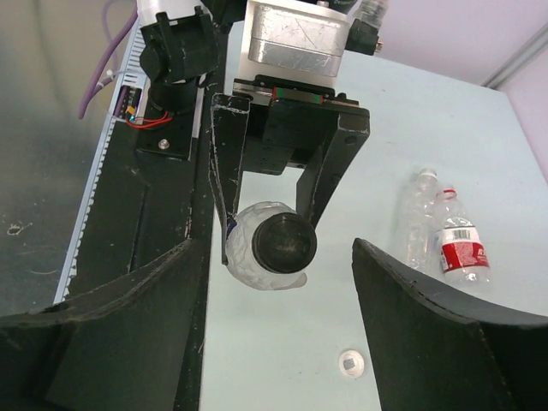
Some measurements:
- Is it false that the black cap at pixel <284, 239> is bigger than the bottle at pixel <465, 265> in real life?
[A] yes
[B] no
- A
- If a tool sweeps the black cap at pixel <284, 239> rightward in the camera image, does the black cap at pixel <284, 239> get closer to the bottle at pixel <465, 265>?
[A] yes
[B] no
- A
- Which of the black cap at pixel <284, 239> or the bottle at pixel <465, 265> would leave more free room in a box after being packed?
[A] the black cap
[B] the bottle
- A
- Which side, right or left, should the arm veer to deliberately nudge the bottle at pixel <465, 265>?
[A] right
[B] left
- A
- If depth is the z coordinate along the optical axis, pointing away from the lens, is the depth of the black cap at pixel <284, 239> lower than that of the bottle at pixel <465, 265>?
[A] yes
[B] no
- A
